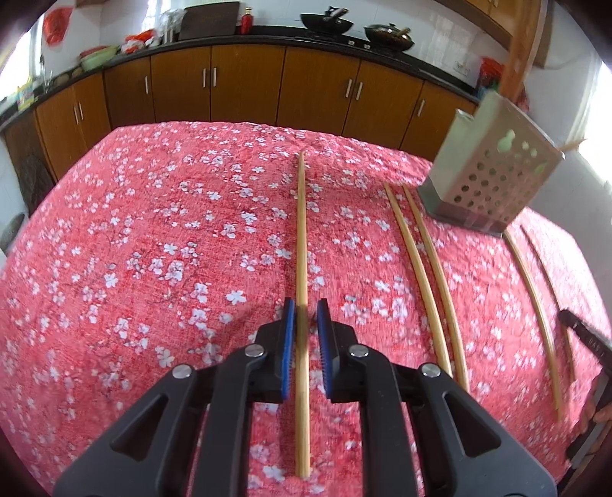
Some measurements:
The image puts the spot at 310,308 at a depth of 135 mm.
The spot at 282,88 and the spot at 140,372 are 1306 mm apart.
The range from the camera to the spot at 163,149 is 220 mm.
